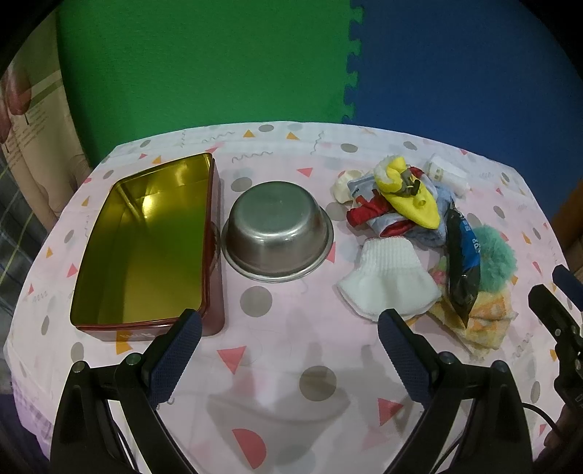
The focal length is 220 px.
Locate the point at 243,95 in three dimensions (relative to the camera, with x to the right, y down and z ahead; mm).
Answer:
(-100, -321, 389)

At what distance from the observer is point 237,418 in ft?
0.48

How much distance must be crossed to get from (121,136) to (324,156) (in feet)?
1.91

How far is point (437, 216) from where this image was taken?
20.9 cm

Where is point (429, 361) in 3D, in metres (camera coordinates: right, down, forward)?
(0.051, 0.042, 0.063)

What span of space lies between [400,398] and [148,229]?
1.174 feet

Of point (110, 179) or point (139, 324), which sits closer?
point (139, 324)

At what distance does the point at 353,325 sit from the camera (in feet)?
0.64

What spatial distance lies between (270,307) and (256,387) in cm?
7.7

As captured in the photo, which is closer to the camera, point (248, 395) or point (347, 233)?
point (248, 395)

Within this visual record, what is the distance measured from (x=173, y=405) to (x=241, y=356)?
0.283 ft

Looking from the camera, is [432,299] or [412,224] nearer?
[432,299]

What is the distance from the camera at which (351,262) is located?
0.768 ft

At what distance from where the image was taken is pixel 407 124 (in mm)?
392

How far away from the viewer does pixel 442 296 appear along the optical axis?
18.4 cm

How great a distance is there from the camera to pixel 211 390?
0.521ft

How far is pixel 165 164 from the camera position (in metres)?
0.28

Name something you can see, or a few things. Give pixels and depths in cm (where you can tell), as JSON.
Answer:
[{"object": "black packet", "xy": [461, 263], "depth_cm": 17.5}, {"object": "orange cloth", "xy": [481, 323]}]
